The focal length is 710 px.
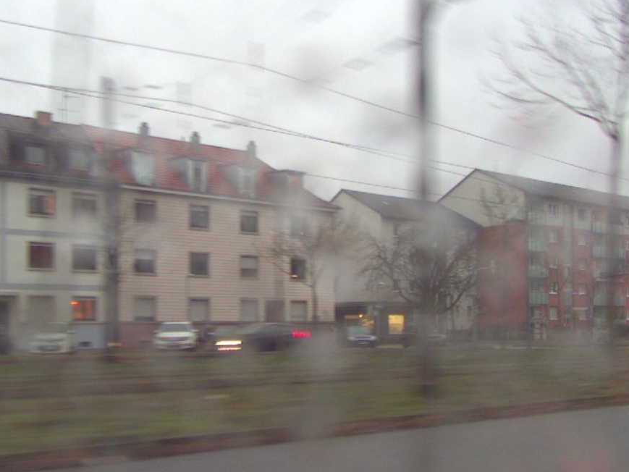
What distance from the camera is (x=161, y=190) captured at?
45862mm

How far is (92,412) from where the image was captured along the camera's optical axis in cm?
824

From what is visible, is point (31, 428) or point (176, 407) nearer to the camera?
point (31, 428)

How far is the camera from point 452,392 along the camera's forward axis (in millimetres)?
11397

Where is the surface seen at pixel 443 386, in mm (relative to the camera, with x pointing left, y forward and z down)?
(-2028, 11914, 2356)

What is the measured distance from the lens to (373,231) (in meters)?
72.5

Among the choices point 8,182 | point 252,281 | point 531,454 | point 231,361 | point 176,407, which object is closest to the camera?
point 531,454

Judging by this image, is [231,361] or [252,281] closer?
[231,361]

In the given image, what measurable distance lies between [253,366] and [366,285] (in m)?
55.8

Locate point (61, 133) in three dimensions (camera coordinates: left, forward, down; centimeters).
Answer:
(296, 814, -117)

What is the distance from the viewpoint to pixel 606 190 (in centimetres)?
1720

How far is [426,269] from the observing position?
11.8m

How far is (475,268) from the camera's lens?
221 feet

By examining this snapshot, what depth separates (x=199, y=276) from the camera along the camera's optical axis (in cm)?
4741

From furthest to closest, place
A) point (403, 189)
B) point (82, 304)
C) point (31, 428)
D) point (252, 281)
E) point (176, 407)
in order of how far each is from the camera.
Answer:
point (252, 281), point (82, 304), point (403, 189), point (176, 407), point (31, 428)

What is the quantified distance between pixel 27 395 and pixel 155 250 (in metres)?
35.9

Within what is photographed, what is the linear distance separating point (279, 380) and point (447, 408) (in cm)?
331

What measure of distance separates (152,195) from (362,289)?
32.3m

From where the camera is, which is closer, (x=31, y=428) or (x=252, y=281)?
(x=31, y=428)

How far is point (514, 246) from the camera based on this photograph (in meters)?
78.9

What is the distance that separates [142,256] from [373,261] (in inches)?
1016

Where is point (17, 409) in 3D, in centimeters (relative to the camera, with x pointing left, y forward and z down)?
(364, 818, 204)

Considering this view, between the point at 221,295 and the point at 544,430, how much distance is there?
40334mm
